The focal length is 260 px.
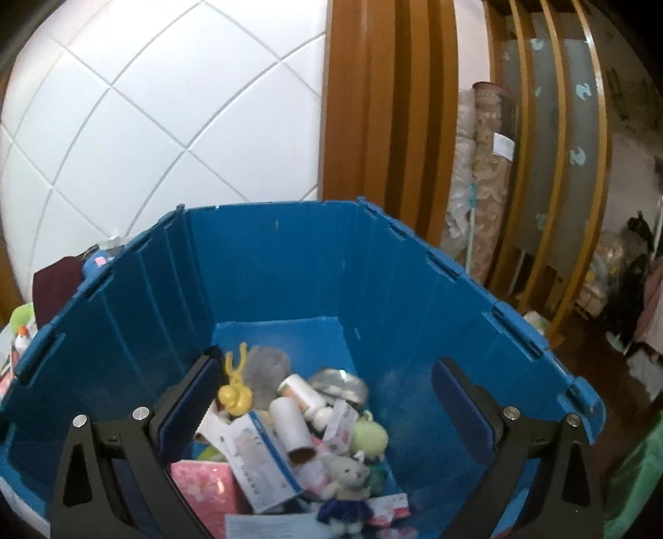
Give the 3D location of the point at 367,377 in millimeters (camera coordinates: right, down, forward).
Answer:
(74, 173, 439)

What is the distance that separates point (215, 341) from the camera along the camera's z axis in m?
0.548

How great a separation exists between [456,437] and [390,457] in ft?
0.563

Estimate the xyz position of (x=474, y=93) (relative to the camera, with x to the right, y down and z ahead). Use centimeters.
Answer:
(62.2, -79.5, 71.4)

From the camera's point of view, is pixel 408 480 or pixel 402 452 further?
pixel 402 452

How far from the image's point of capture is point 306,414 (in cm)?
35.7

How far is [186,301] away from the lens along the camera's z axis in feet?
1.446

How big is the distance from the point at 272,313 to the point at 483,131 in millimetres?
1037

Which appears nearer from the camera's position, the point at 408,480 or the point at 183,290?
the point at 408,480

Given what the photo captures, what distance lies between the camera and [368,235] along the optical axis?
46.4 cm

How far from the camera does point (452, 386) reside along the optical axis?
85mm

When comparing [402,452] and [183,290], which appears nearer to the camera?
[402,452]

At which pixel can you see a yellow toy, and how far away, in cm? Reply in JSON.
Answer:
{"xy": [234, 394], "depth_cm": 34.0}

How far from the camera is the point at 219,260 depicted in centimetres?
53.9

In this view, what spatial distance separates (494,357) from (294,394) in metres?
0.305

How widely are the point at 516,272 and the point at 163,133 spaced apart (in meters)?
1.653

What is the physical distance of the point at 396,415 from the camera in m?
0.319

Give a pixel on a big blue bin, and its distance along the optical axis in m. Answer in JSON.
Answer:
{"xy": [290, 265], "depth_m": 0.575}

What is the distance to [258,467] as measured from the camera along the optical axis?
233 millimetres

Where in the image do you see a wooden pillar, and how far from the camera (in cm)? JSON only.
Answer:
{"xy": [385, 125], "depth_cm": 65.7}
